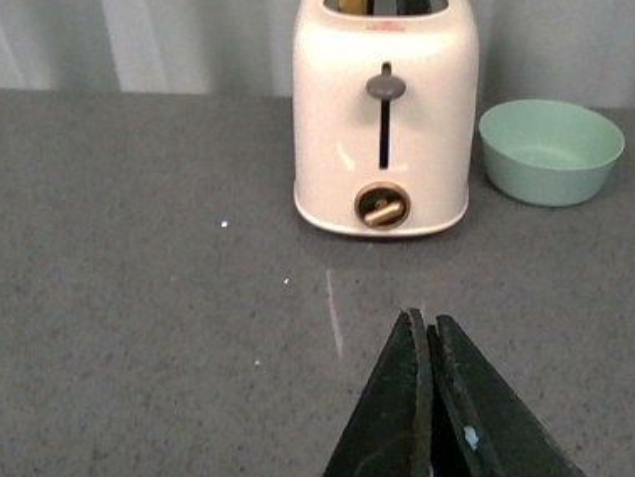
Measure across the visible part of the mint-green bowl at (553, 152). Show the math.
Physical size ≈ 11.6 cm
Edges: (484, 152), (620, 152)
Size in pixels = 620 − 484 = 136 px
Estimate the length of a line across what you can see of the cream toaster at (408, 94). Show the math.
Physical size ≈ 12.2 cm
Edges: (294, 94), (476, 94)
Size in pixels = 476 − 294 = 182 px
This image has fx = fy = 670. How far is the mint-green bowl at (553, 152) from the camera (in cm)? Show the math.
Depth = focal length × physical size / size in pixels = 670 × 11.6 / 136 = 57.1 cm
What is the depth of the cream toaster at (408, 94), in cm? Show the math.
Depth = focal length × physical size / size in pixels = 670 × 12.2 / 182 = 44.9 cm
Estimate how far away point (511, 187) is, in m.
0.549
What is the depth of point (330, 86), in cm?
43.5
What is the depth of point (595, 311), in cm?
45.0
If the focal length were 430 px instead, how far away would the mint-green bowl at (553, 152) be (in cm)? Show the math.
Depth = focal length × physical size / size in pixels = 430 × 11.6 / 136 = 36.7 cm
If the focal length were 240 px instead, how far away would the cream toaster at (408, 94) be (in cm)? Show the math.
Depth = focal length × physical size / size in pixels = 240 × 12.2 / 182 = 16.1 cm
